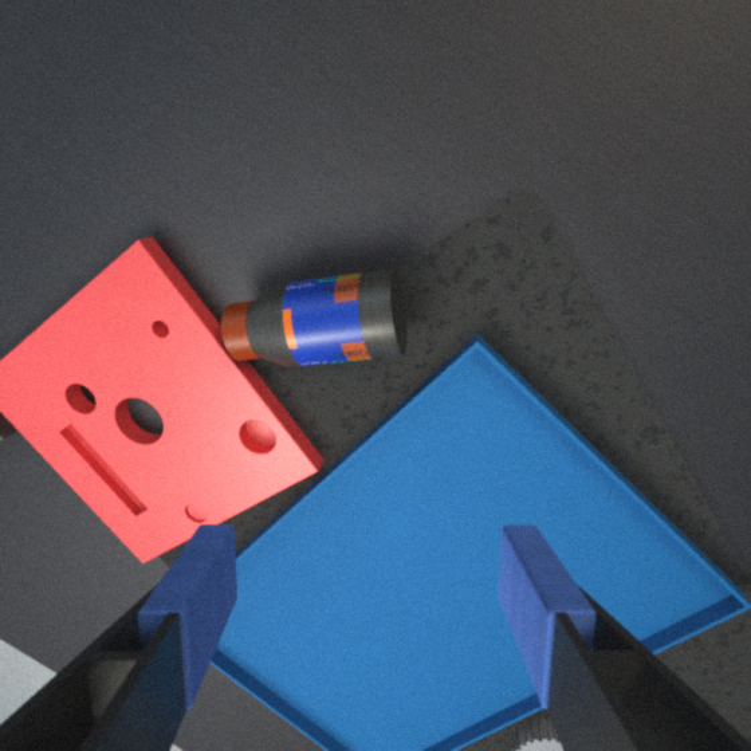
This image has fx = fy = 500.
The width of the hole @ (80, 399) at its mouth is 2.1cm.
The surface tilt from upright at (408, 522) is 90 degrees.
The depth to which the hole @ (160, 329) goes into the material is 0.8cm.
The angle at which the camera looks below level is 66 degrees.
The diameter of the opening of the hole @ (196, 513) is 1.6cm.
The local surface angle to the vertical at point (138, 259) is 90 degrees.
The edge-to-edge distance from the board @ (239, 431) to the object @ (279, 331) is 1.3cm.
